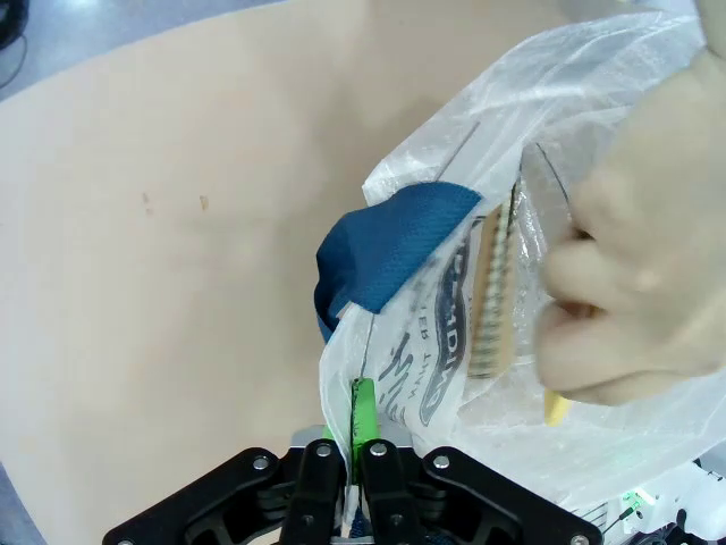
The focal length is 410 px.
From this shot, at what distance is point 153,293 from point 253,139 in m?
0.177

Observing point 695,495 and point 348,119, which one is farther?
point 695,495

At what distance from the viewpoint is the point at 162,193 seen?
0.351 metres

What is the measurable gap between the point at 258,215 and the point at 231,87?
133 millimetres

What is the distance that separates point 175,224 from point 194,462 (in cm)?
24.3

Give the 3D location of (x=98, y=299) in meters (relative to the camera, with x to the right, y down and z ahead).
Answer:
(-0.273, 0.004, 0.348)

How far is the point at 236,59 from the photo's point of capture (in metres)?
0.349

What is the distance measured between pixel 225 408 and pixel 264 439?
0.051 metres

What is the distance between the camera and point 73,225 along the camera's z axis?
337 millimetres

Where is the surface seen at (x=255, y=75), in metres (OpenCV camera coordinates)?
(-0.114, -0.216, 0.354)

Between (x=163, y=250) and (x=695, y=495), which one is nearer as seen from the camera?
(x=163, y=250)

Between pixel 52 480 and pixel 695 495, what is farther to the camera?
pixel 695 495

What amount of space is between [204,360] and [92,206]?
0.196 m

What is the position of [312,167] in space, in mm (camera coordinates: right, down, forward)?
(-55, -120, 371)

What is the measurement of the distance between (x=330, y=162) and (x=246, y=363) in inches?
8.19

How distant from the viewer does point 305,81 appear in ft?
1.188

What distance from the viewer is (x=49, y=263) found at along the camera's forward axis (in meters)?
0.335

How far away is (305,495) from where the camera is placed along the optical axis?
83mm

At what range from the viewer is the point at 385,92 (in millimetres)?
374

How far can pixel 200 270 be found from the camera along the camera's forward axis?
364 millimetres

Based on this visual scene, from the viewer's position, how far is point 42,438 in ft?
1.120
